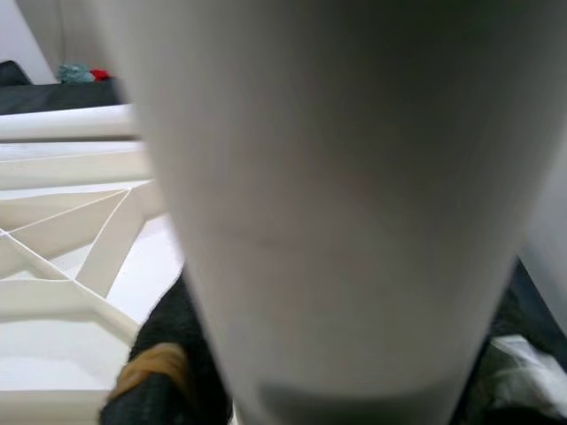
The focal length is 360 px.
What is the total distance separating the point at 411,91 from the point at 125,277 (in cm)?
28.3

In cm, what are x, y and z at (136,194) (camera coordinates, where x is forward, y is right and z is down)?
(33.9, -13.8, -1.3)

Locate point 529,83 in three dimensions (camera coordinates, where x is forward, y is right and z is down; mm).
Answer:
(42, 29, -15)

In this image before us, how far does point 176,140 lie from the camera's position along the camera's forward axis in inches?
2.00

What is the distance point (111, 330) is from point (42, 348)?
4.2 cm

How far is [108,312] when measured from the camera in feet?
0.783

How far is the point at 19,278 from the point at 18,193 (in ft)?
0.513

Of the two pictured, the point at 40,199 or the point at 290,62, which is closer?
the point at 290,62

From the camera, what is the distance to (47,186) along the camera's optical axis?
15.80 inches

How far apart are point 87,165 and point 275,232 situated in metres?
0.416

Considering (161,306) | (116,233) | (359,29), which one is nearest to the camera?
(359,29)

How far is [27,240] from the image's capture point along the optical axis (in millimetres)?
298

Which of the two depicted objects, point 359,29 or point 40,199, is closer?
point 359,29

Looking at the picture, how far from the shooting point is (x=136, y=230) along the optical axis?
1.061 ft

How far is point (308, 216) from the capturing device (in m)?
0.049

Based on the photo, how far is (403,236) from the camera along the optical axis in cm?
4.9

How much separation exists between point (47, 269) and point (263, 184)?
289 millimetres

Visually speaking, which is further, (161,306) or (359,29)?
(161,306)

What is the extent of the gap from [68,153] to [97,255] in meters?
0.196

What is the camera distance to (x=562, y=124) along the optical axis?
5.0 centimetres

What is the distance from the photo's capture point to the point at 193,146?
49 mm

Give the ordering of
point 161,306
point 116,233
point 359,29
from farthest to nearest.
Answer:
point 116,233, point 161,306, point 359,29

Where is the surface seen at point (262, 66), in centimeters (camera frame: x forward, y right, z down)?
(4.1, -0.2, -1.6)
